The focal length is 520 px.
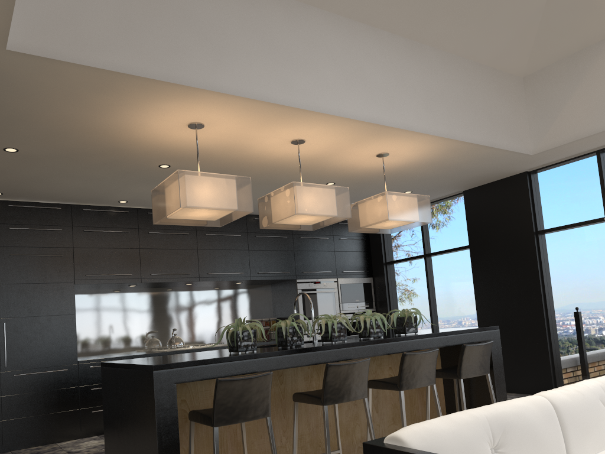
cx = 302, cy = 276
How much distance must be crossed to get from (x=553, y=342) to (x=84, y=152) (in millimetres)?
5092

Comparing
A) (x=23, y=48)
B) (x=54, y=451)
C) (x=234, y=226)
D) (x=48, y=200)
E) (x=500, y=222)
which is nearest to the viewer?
(x=23, y=48)

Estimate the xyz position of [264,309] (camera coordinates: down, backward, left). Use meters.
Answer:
(0.48, -7.68, 0.55)

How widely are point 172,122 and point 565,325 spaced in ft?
14.9

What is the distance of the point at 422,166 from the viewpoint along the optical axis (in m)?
5.39

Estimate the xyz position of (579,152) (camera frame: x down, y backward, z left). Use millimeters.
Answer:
(-1273, -5324, -2825)

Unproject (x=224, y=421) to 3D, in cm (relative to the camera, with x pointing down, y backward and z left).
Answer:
(84, -301, 45)

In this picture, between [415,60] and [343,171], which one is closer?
[415,60]

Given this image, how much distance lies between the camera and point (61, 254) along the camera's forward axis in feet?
18.3

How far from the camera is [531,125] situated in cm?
529

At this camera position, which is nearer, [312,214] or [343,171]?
[312,214]

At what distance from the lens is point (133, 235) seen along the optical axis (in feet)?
19.8

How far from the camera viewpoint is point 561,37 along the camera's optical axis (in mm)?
4763

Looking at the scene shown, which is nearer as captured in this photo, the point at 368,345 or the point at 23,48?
the point at 23,48

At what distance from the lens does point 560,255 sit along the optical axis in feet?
18.7

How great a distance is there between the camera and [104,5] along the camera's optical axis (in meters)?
2.97

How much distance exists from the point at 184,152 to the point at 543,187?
3.97m

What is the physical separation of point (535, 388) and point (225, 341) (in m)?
3.96

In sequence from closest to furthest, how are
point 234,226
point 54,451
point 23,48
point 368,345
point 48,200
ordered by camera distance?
point 23,48, point 368,345, point 54,451, point 48,200, point 234,226

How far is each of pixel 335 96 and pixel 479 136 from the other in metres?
1.69

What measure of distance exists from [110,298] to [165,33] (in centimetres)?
404

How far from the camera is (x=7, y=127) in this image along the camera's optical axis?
3603mm

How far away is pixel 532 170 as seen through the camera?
5892mm
